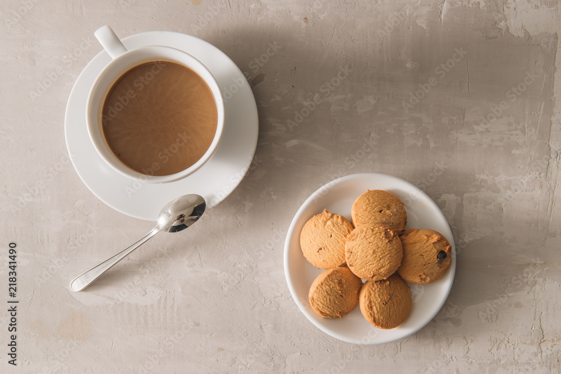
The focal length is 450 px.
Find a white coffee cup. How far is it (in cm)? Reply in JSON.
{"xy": [122, 68], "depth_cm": 31.9}
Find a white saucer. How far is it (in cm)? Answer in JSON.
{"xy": [197, 181], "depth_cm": 34.7}
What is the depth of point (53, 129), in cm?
39.6
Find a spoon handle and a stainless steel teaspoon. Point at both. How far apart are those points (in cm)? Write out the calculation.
Spoon handle: pixel (106, 264), depth ~ 38.6 cm
Stainless steel teaspoon: pixel (165, 222), depth ~ 35.4 cm
Difference in the image plane ~ 7.1 cm
Depth difference = 38.6 - 35.4 = 3.2 cm
Distance = sqrt(difference in the image plane**2 + depth difference**2) = sqrt(7.1**2 + 3.2**2) = 7.8 cm
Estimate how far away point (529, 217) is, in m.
0.391
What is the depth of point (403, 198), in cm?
36.1
